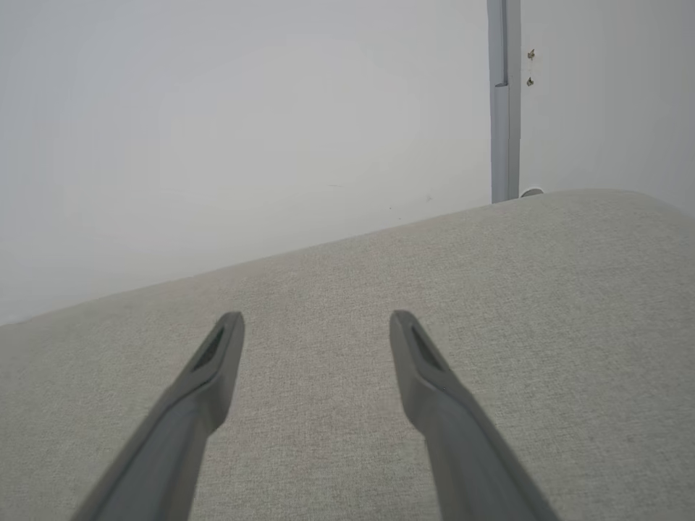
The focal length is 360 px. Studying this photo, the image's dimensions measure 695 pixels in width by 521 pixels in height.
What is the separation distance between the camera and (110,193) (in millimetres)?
565

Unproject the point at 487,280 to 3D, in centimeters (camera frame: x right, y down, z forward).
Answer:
(12.3, 1.8, 33.3)

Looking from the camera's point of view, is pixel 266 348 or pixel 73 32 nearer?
pixel 266 348

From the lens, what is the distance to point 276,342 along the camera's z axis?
1.041ft

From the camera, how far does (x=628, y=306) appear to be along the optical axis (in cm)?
28.0

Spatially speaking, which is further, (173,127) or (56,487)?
(173,127)

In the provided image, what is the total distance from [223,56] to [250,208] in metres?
0.231

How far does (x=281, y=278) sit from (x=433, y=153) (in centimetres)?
32.9

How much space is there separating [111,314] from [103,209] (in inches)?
9.57

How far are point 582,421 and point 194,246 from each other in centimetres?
59.3

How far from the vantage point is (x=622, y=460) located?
0.201 metres

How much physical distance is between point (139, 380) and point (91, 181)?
41.2 centimetres

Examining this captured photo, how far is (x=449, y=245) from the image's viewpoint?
393mm

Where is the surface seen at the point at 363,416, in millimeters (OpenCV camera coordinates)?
(10, 106, 247)

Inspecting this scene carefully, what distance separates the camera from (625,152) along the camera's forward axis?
2.205 ft

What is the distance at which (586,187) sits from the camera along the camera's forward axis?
27.55 inches

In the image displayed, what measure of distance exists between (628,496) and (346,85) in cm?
51.6

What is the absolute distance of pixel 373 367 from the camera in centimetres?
27.6

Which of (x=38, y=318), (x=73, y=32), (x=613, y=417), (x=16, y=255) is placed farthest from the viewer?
(x=16, y=255)

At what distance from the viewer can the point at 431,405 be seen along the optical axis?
80 mm

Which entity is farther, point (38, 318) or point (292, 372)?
point (38, 318)

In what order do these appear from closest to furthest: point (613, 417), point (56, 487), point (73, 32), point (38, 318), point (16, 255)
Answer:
point (613, 417), point (56, 487), point (73, 32), point (38, 318), point (16, 255)

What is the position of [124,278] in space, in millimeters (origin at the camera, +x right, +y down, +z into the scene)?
(-431, 35, 651)
